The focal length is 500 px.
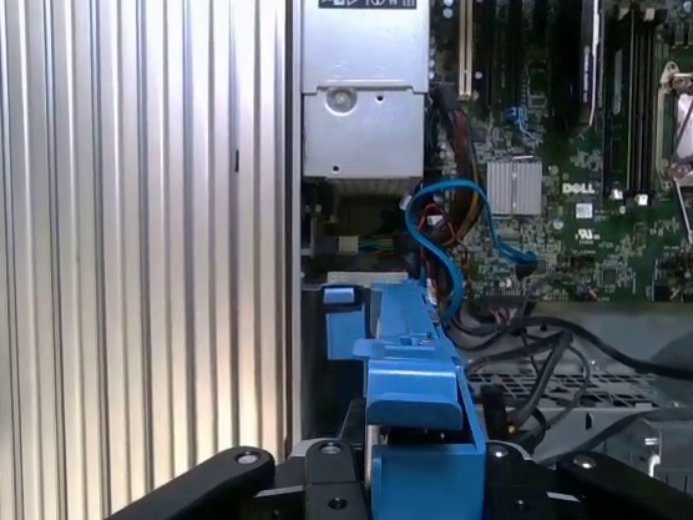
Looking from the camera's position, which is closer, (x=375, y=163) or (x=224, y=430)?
(x=375, y=163)

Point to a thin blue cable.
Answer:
[415,220]

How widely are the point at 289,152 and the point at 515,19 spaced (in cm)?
25.2

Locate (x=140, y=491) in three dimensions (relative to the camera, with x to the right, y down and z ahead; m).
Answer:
(-0.181, 0.203, 0.432)

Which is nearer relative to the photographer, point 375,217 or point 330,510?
point 330,510

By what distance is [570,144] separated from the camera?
394 mm

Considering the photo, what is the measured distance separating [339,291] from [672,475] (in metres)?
0.264

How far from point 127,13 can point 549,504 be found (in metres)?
0.472

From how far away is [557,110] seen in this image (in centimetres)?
36.6

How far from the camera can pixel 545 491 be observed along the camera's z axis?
0.326 ft

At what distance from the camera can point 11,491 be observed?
0.439m

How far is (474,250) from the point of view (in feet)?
1.316

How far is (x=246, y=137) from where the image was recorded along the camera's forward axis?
42.4 cm

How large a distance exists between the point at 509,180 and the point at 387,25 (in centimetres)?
18.4

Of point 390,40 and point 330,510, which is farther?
point 390,40

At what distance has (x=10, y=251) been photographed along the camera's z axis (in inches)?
17.15

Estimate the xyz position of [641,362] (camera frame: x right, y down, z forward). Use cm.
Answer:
(22.8, 7.9, 37.1)

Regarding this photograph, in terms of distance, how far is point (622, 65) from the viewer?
0.377 m
